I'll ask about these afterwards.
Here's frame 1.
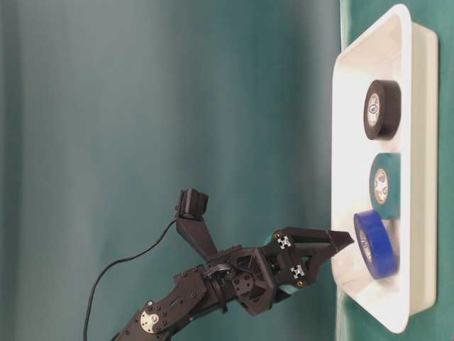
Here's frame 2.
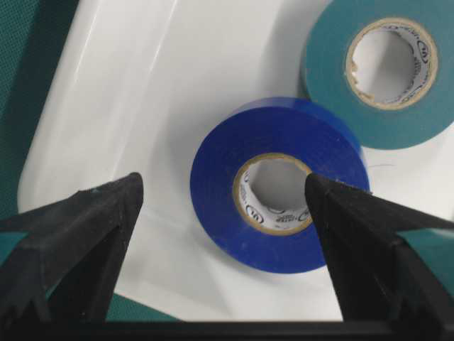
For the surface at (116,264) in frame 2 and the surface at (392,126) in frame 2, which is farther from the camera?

the surface at (392,126) in frame 2

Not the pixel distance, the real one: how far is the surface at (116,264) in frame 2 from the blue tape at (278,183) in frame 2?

roughly 3.9 in

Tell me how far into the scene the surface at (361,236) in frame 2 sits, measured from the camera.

roughly 4.6 in

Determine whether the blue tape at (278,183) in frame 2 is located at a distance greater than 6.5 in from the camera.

yes

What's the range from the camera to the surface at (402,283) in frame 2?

roughly 3.7 in

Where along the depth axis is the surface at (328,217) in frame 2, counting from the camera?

roughly 5.6 in

